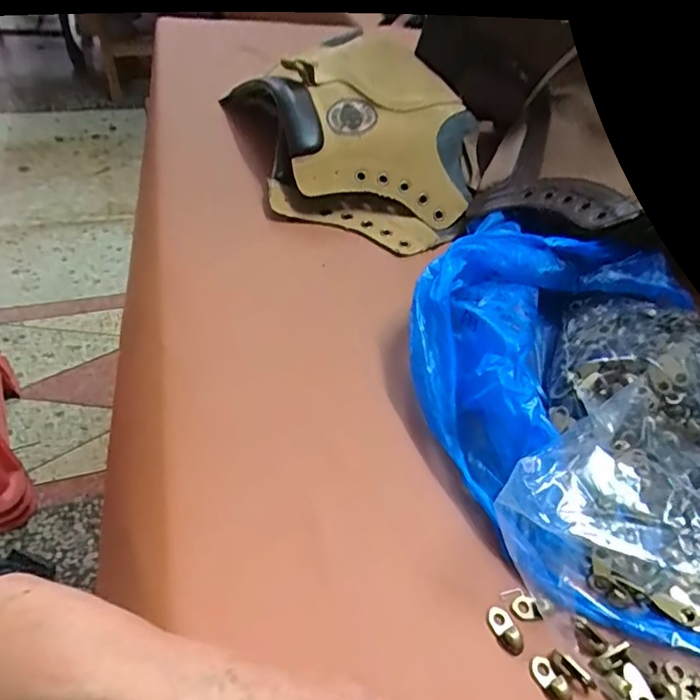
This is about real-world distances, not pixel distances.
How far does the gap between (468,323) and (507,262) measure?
0.060 metres

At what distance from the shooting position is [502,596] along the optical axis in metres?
0.242

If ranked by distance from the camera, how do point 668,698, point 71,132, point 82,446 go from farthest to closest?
point 71,132
point 82,446
point 668,698

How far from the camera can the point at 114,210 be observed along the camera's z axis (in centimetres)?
232.6

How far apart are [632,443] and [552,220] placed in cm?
15.3

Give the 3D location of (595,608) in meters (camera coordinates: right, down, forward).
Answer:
(0.102, 0.108, 0.233)

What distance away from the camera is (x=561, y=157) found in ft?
1.282

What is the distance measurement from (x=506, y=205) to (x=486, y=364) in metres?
0.166

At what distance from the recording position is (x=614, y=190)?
34.1cm

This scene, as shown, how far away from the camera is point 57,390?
1.405 meters

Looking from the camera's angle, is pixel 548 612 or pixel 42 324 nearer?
pixel 548 612

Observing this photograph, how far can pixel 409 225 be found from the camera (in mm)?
431

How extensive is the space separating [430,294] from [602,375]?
10.4cm

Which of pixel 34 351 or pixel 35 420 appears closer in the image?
pixel 35 420

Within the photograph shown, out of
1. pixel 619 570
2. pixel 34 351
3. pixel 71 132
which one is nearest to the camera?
pixel 619 570

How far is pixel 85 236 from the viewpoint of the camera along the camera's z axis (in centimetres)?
229.2

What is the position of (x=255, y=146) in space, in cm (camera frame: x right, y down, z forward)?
(-9.3, -20.0, 54.9)

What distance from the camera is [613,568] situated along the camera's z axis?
250 mm

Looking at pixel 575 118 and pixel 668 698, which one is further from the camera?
pixel 575 118

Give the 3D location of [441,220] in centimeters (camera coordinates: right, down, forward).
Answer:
(7.2, -10.2, 44.0)

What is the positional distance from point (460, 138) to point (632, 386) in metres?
0.253

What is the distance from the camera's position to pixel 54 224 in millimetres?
2420

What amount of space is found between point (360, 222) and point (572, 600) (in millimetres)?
301
